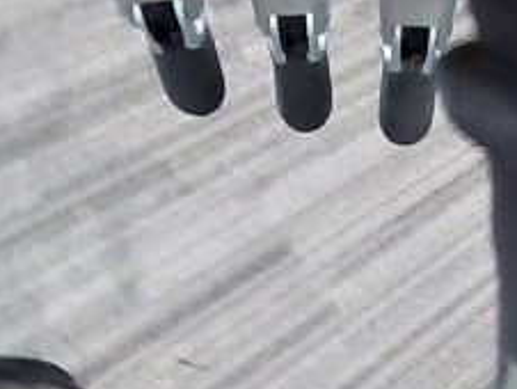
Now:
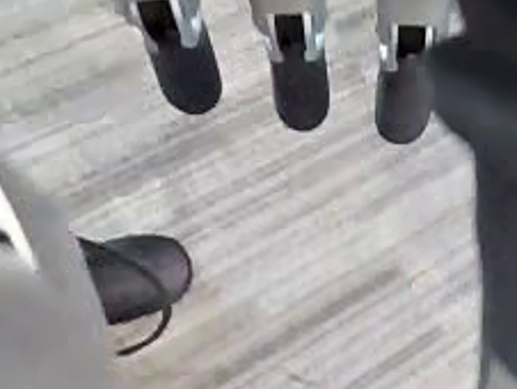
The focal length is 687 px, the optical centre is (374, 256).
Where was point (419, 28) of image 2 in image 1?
on the gripper
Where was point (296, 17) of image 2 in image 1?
on the gripper
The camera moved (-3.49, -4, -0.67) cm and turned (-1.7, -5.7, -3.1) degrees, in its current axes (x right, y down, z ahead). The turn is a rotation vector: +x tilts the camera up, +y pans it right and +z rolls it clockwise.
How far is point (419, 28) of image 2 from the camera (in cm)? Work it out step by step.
Same point in image 1: it moves with the camera, so can't triangulate
Depth by eye ≈ 14.6 cm
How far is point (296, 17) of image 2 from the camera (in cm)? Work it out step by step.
Same point in image 1: it moves with the camera, so can't triangulate
Depth by eye ≈ 15.6 cm
